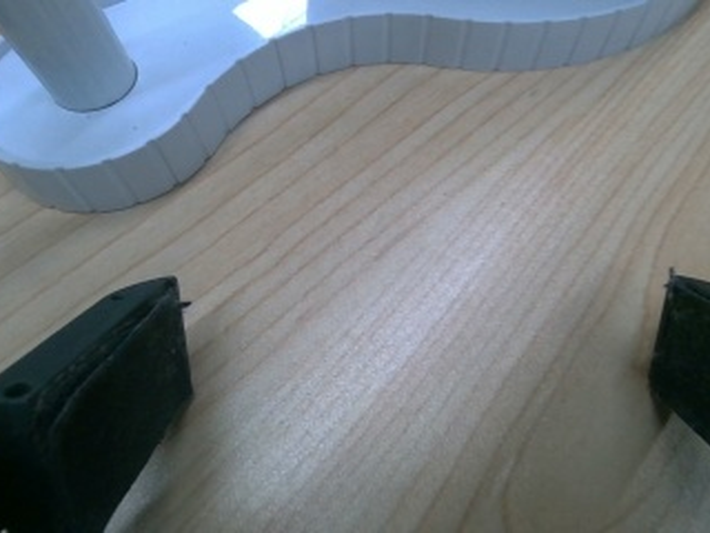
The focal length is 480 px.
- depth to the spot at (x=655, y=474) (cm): 9
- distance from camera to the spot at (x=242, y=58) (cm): 12
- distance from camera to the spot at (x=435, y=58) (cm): 13
